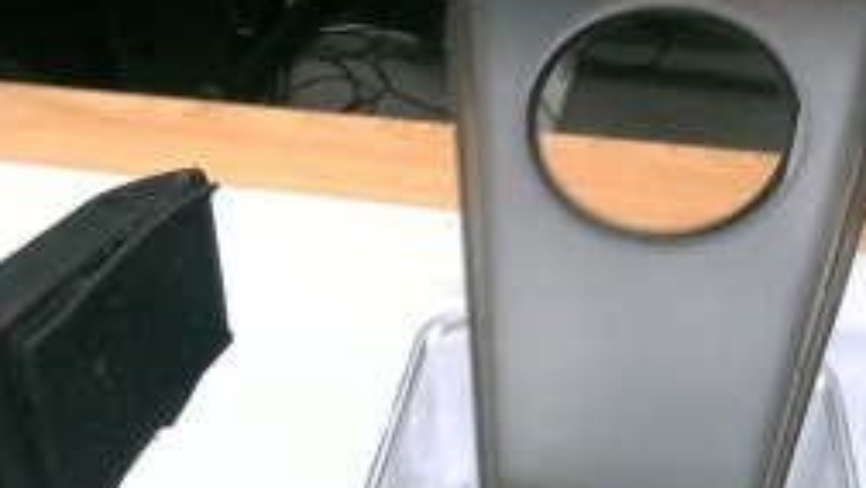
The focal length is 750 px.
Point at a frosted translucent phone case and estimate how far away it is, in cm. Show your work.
Position in the image: (651, 338)
Endpoints: (468, 252), (846, 264)
Apparent size = √((846 − 468)² + (264 − 252)²) = 378 px
Actual size ≈ 8.1 cm
Depth = focal length × actual size / apparent size = 750 × 8.1 / 378 = 16.1 cm
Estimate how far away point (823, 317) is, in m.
0.165
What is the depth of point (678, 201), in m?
0.367
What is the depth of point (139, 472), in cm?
23.6
